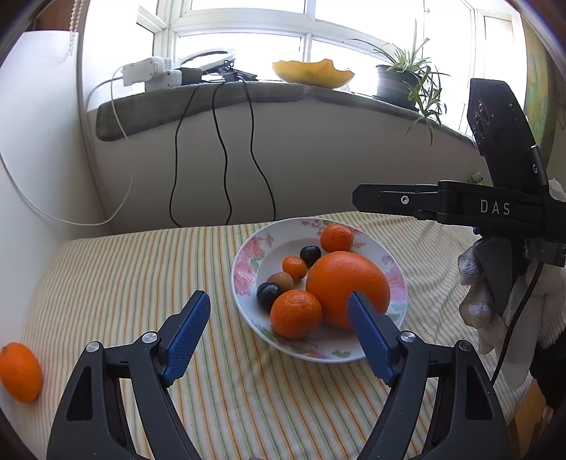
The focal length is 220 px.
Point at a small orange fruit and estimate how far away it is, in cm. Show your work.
Pixel: (295, 315)
Edges: (273, 328), (317, 299)
Size in the image = √((317 - 273)² + (328 - 299)²) = 53 px
True size ≈ 3.8 cm
Depth = focal length × true size / size in the image = 220 × 3.8 / 53 = 15.8 cm
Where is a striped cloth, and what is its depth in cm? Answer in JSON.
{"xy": [244, 400], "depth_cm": 13.4}
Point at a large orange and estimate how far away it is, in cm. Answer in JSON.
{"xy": [339, 274], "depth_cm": 16.2}
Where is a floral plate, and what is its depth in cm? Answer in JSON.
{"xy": [260, 256], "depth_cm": 22.9}
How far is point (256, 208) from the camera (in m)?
0.487
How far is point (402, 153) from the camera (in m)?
0.476
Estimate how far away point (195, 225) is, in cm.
45.6
